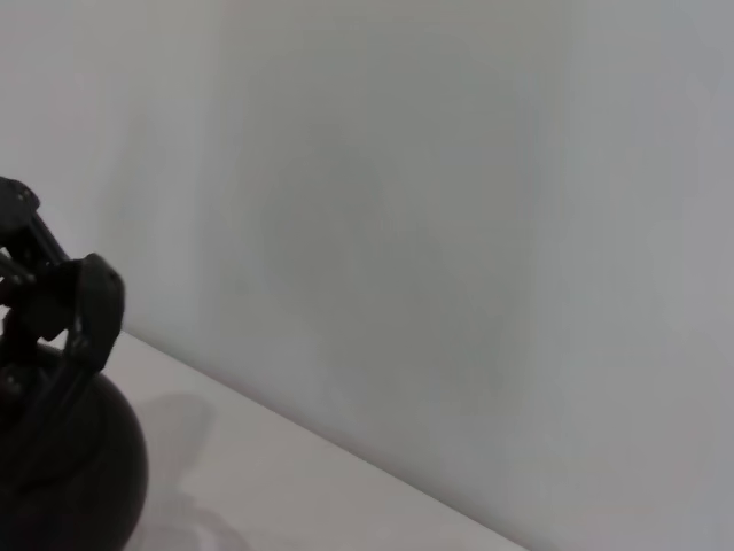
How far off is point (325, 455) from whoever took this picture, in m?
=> 0.497 m
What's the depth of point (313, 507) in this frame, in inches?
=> 17.2 in
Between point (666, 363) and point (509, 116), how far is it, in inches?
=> 6.0 in
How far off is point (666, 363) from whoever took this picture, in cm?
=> 35.9 cm
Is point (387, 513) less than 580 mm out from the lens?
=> yes
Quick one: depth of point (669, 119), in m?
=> 0.328 m
